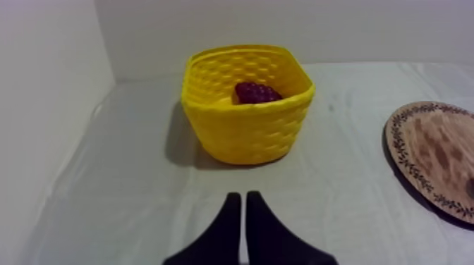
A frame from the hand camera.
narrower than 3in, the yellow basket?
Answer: No.
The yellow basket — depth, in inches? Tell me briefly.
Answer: Depth: 14in.
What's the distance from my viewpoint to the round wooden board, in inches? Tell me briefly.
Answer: Roughly 17in from the viewpoint.
